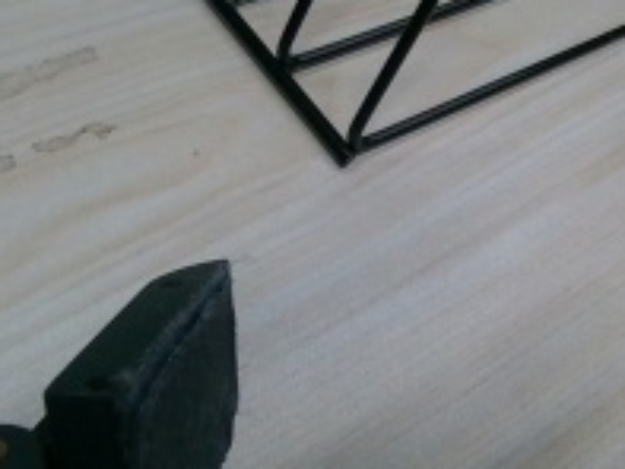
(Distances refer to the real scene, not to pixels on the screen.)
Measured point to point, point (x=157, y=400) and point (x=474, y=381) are 8.9 cm apart.
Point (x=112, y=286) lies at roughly 15.4 cm from the camera.
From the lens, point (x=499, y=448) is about 13.5 cm away.
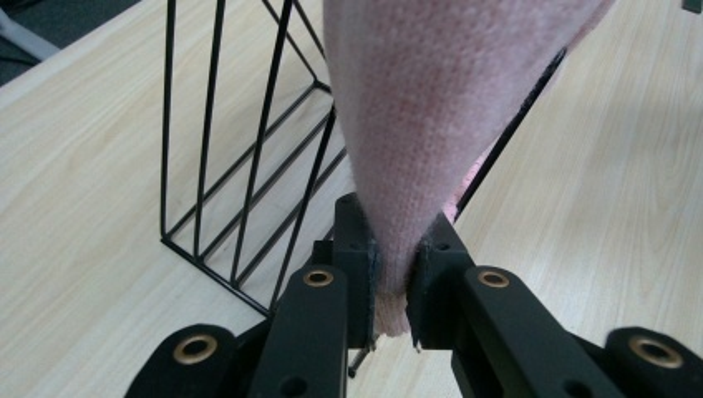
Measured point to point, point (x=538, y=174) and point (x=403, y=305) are 26.1 cm apart.
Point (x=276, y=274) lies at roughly 25.1 cm from the camera.
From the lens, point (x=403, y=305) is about 9.9 cm away.
